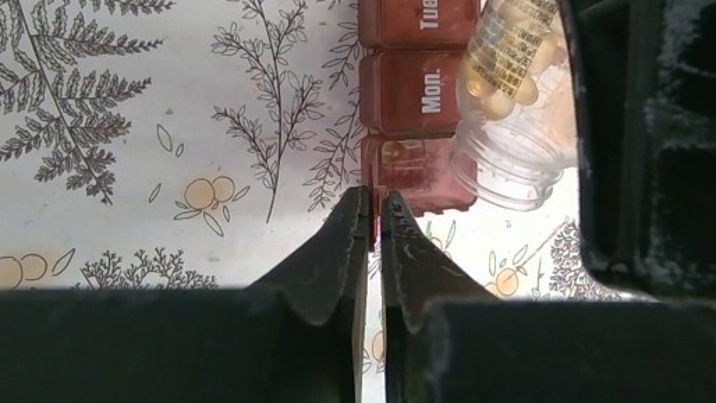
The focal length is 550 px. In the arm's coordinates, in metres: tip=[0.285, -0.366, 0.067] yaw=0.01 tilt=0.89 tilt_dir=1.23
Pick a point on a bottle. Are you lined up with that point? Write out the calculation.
Bottle: pixel (516, 130)
Where the gripper would land, going straight down: (318, 176)
Error right in the picture: about 0.034 m
Error up in the picture: about 0.020 m
Picture right, in the arm's axes = (cos(yaw), sin(yaw)) = (cos(0.01), sin(0.01)) = (1.000, 0.010)
Picture up, in the arm's axes = (-sin(yaw), cos(yaw)) = (-0.010, 1.000)
Move = error right * picture right + error up * picture up = 0.034 * (1.000, 0.010) + 0.020 * (-0.010, 1.000) = (0.034, 0.020) m
Target = tip + move = (0.285, -0.366) + (0.034, 0.020) = (0.319, -0.346) m
Length of the move = sqrt(0.034^2 + 0.020^2) = 0.039 m
Lined up (within 0.02 m)? 0.039 >= 0.02, so no
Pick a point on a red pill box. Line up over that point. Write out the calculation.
Red pill box: pixel (414, 6)
Where the gripper would land, going straight down: (318, 176)
Error right in the picture: about 0.022 m
Error up in the picture: about 0.058 m
Picture right, in the arm's axes = (cos(yaw), sin(yaw)) = (cos(0.01), sin(0.01)) = (1.000, 0.010)
Picture up, in the arm's axes = (-sin(yaw), cos(yaw)) = (-0.010, 1.000)
Move = error right * picture right + error up * picture up = 0.022 * (1.000, 0.010) + 0.058 * (-0.010, 1.000) = (0.021, 0.058) m
Target = tip + move = (0.285, -0.366) + (0.021, 0.058) = (0.306, -0.308) m
Length of the move = sqrt(0.021^2 + 0.058^2) = 0.062 m
Lined up before the move (within 0.02 m)? 0.062 >= 0.02, so no
